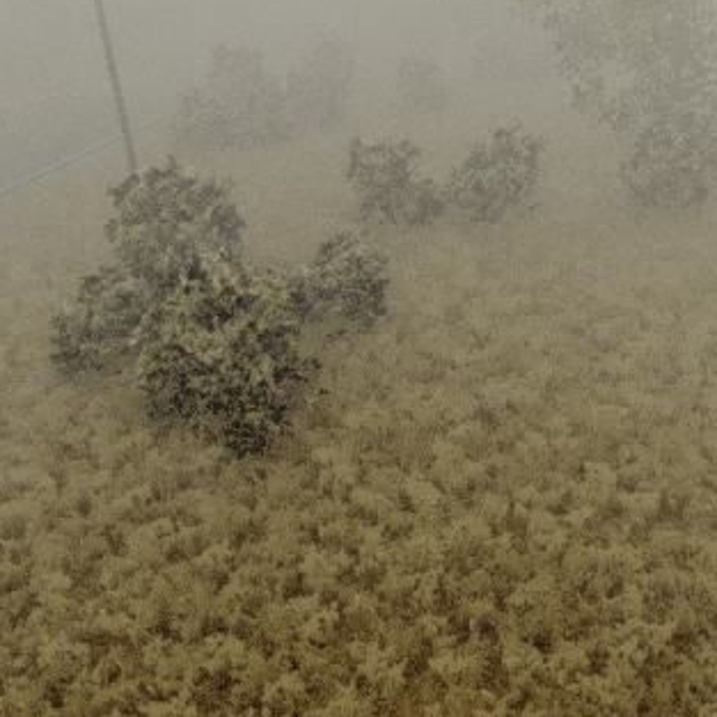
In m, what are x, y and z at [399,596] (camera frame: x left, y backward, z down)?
(-0.60, -9.87, 3.29)

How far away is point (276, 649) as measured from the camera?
8.90 m

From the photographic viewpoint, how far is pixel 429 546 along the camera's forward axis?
1011 cm

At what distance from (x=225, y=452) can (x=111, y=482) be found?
6.31ft

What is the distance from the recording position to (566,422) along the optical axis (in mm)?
12989

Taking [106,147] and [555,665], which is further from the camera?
[106,147]

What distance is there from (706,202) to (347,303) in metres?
13.1

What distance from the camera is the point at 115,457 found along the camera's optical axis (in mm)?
13347

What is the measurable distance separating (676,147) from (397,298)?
10878 mm

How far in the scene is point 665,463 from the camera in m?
11.6

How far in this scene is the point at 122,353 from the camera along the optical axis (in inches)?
637

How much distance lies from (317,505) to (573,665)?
16.5 ft

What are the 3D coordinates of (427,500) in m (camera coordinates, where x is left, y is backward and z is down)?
(-1.13, -11.37, 2.26)

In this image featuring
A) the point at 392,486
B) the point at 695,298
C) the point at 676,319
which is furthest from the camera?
the point at 695,298

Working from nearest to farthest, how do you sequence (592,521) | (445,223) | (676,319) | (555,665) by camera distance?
(555,665)
(592,521)
(676,319)
(445,223)

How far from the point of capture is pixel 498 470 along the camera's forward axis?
12.3m

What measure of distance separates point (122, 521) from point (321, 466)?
3175mm

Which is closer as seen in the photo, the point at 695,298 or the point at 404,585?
the point at 404,585

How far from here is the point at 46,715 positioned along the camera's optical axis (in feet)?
28.9

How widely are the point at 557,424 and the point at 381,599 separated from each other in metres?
4.73

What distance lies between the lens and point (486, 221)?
74.4 feet

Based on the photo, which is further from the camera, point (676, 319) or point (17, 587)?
point (676, 319)
